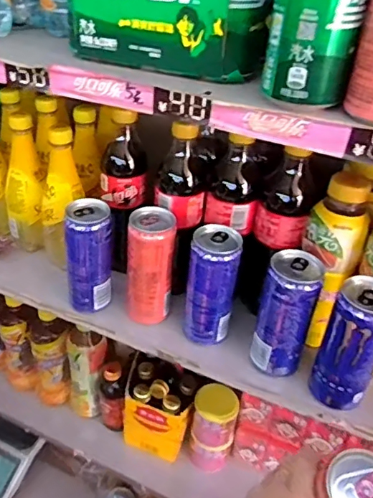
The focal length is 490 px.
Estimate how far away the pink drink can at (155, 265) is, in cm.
61.5
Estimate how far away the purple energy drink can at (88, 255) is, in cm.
62.5
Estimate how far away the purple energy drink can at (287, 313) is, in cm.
54.4
